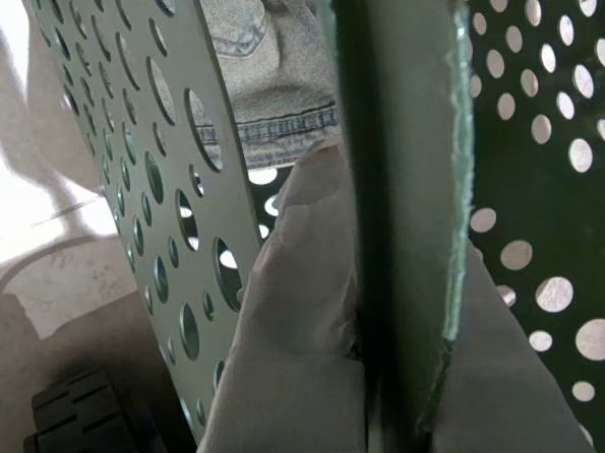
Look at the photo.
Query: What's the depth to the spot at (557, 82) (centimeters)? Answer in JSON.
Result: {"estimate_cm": 26.9}
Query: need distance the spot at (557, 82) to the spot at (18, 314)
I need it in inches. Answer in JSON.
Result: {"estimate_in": 15.1}
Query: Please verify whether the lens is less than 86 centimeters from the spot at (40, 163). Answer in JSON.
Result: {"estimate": true}
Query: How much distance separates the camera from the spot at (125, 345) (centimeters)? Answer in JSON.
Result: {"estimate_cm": 51.3}
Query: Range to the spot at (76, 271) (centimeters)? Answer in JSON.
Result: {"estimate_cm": 47.3}
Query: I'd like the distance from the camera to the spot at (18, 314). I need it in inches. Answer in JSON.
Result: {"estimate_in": 18.4}
